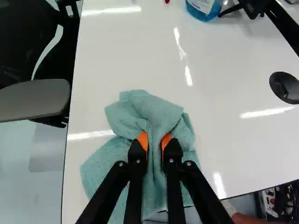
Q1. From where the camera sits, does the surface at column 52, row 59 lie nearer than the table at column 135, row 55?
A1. No.

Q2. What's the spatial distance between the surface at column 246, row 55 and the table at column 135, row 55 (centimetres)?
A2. 28

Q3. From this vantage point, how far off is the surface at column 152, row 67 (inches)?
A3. 11

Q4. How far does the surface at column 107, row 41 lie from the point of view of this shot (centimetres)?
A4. 30

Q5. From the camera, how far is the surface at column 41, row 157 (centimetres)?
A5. 93

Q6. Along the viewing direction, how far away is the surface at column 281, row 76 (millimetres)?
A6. 264

